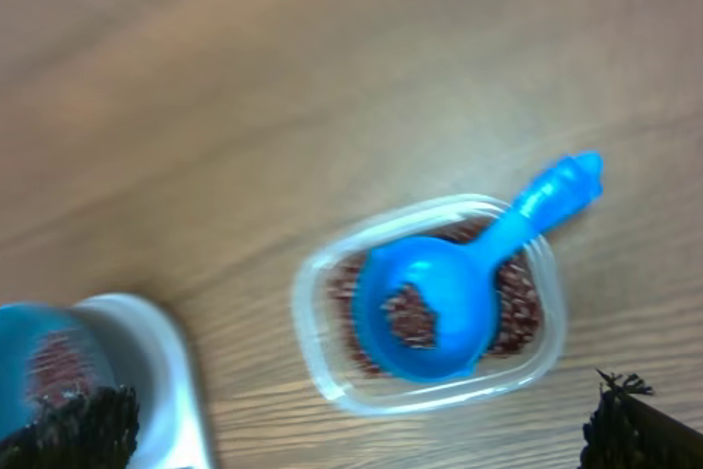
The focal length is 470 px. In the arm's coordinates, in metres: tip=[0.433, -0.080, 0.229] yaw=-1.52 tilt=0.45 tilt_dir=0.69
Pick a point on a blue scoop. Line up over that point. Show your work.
Blue scoop: pixel (450, 269)
Where the gripper would land: (460, 276)
Offset right in the image ≈ -0.008 m
Offset up in the image ≈ 0.003 m
Image right, in the arm's axes = (cos(yaw), sin(yaw)) = (cos(-1.52), sin(-1.52)) = (0.051, -0.999)
Image up, in the arm's axes = (-sin(yaw), cos(yaw)) = (0.999, 0.051)
Move = offset right × image right + offset up × image up = -0.008 × (0.051, -0.999) + 0.003 × (0.999, 0.051) = (0.003, 0.008) m
New position = tip + move = (0.433, -0.080) + (0.003, 0.008) = (0.436, -0.072) m
Length of the move = √(0.003² + 0.008²) = 0.009 m
Lined up before moving (within 0.02 m)? 0.009 < 0.02, so yes
